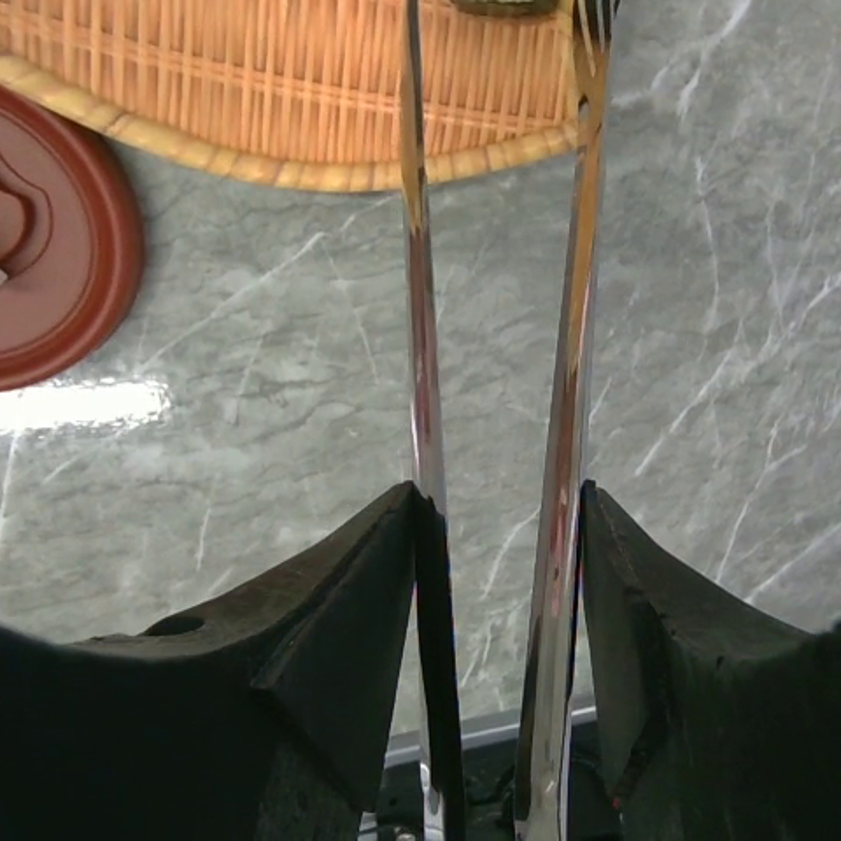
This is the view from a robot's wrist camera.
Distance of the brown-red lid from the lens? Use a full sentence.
The brown-red lid lies at roughly 23.5 cm from the camera.
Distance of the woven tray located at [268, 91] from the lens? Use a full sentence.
The woven tray lies at roughly 24.6 cm from the camera.
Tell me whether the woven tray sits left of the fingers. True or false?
True
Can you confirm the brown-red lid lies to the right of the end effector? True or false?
False
